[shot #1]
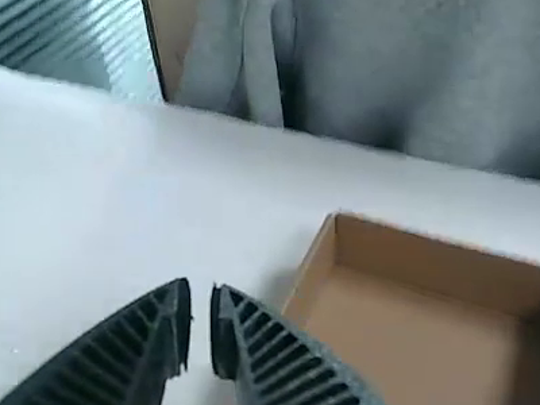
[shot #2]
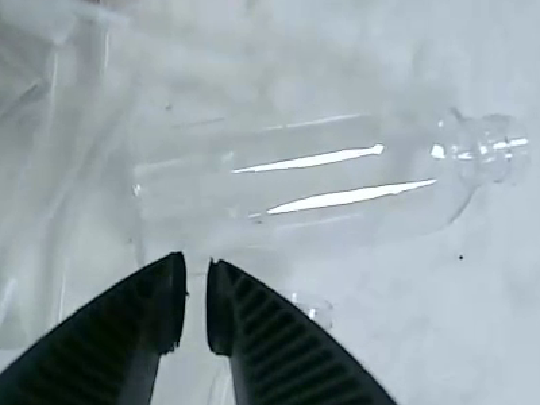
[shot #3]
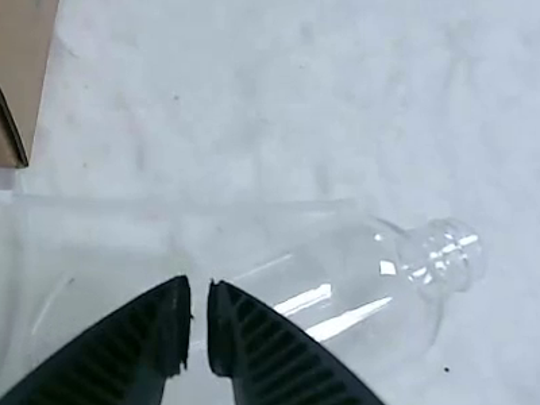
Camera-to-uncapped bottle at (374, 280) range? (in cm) 22.6 centimeters
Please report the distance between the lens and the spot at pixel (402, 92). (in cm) 26.7 centimeters
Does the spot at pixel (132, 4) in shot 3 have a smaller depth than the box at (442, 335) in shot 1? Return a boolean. True
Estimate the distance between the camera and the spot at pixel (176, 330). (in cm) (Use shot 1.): 12.4 centimeters
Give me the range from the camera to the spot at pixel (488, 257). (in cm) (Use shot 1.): 42.6 centimeters
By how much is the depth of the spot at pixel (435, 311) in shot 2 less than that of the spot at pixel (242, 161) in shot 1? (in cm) 37.9 centimeters
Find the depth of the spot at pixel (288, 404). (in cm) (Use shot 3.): 9.7 centimeters
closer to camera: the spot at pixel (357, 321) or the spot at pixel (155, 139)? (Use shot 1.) The spot at pixel (357, 321)
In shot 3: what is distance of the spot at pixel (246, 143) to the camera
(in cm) 24.0 centimeters
